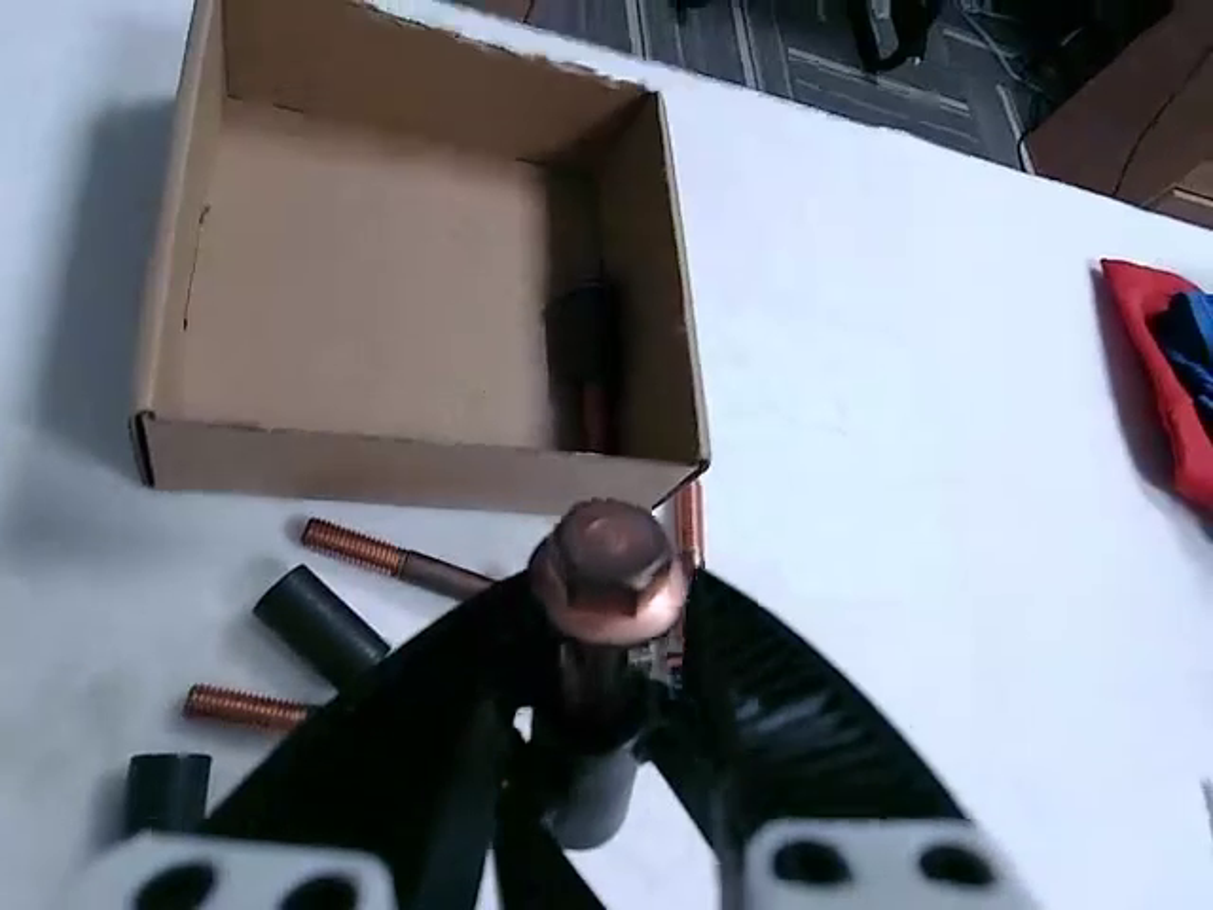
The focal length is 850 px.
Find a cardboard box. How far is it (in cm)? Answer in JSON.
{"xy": [393, 184], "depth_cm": 31.4}
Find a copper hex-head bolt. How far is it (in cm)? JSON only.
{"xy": [609, 579], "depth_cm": 10.5}
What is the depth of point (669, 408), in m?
0.272
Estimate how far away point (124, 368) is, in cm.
25.2
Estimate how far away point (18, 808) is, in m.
0.201
